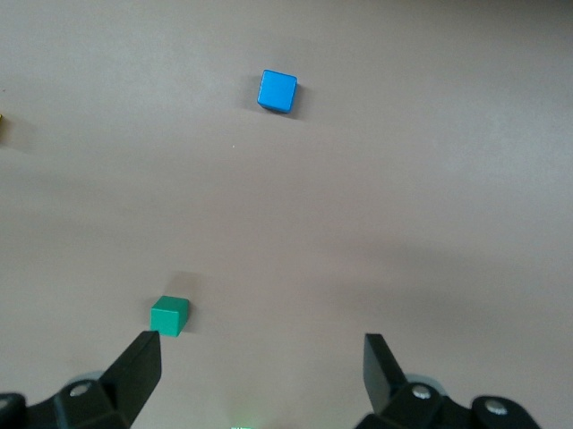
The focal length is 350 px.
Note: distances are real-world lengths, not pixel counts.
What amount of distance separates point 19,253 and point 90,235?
0.469 feet

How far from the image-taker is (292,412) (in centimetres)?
68.3

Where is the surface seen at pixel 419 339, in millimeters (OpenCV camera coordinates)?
(243, 229, 640)

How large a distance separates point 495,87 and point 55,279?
82.9 cm

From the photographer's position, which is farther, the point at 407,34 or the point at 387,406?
the point at 407,34

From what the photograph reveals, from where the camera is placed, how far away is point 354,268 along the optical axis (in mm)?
614

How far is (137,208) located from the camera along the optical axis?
60.2 cm

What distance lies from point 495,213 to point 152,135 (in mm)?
593

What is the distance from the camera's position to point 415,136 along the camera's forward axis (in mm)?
563

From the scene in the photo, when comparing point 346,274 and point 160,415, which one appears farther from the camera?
point 160,415

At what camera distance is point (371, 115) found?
55.8 cm

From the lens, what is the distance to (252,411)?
0.685 meters

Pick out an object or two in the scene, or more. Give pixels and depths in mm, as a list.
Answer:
- blue cube (278, 90): 508 mm

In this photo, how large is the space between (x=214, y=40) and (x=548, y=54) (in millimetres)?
517

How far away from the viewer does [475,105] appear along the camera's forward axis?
54.9 centimetres

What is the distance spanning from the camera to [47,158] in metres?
0.587

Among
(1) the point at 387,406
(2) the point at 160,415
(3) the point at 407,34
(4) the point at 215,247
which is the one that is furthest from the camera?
(2) the point at 160,415

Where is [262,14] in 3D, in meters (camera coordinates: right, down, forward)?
(-0.040, -0.310, 0.529)
